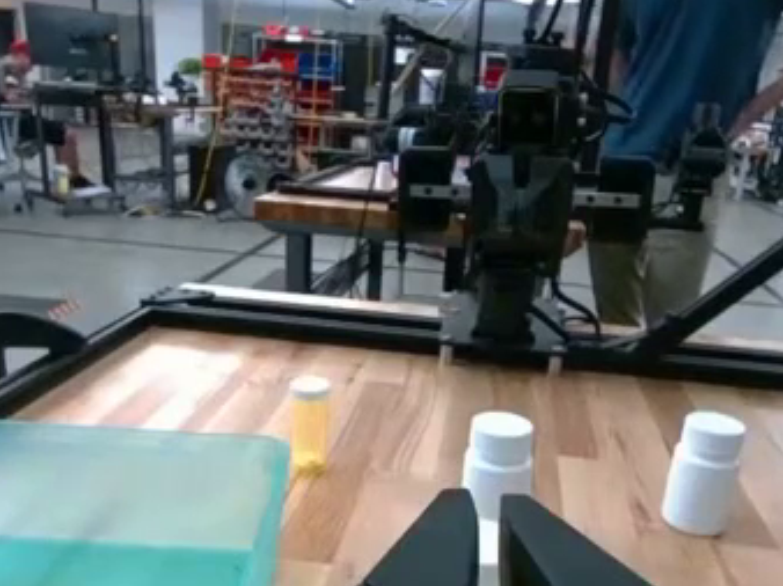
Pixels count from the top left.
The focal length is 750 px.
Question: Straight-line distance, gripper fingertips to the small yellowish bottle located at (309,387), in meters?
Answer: approx 0.429 meters

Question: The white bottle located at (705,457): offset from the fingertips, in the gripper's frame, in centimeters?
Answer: The TCP reaches the white bottle located at (705,457) after a tool-frame translation of 16.1 centimeters to the right, 13.3 centimeters down and 32.5 centimeters forward.

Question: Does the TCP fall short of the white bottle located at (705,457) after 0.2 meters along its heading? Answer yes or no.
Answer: Yes.

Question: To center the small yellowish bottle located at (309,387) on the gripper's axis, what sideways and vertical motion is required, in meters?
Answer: Move the gripper 0.093 meters to the left and 0.114 meters down.

